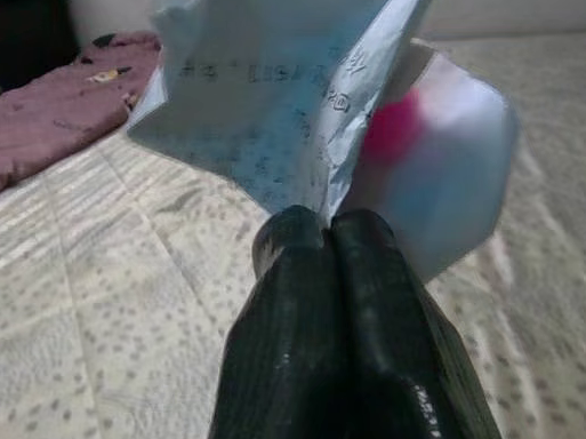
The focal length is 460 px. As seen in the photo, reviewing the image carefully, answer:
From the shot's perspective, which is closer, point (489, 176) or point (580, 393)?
point (489, 176)

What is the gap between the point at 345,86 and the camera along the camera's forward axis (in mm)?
113

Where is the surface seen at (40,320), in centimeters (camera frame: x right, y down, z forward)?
(-21.7, 8.7, 40.2)

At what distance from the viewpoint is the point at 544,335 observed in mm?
322

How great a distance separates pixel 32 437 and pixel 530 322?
1.123 ft

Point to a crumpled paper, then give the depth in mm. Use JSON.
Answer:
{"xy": [280, 97], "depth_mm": 133}

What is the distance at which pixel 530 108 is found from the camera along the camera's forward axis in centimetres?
72.5

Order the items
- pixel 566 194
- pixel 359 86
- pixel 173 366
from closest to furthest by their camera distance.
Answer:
pixel 359 86
pixel 173 366
pixel 566 194

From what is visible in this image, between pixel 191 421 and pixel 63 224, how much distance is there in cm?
36.0

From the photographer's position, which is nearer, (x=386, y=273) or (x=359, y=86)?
(x=386, y=273)

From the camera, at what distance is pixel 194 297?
0.40 metres

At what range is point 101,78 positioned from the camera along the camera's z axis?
1179 millimetres

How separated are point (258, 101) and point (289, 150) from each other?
1.7 centimetres

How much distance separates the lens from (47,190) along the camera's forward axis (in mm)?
664

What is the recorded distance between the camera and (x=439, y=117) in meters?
0.11

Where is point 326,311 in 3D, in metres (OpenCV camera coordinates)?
(0.004, 0.012, 0.064)

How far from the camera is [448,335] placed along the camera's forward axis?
0.217 ft

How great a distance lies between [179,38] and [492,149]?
0.08 metres
